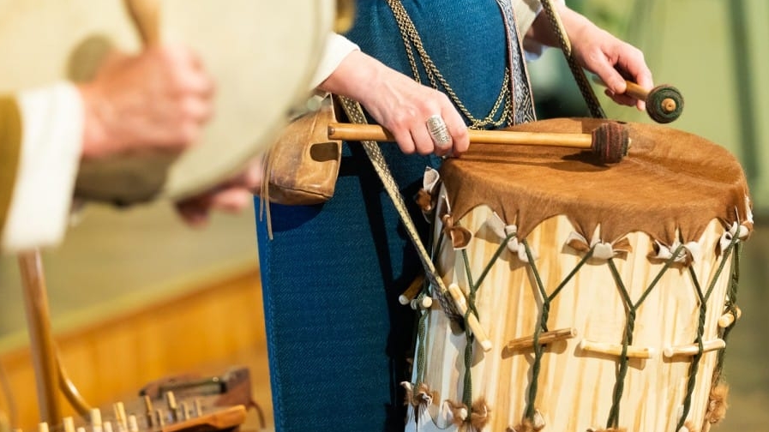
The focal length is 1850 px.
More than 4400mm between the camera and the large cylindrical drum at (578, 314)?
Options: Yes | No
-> No
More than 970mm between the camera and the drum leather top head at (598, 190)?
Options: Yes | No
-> Yes
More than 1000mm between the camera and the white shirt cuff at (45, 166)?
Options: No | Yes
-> Yes
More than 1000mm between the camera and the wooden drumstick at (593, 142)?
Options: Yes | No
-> Yes
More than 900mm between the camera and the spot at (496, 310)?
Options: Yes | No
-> Yes
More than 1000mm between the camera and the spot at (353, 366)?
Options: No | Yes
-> Yes
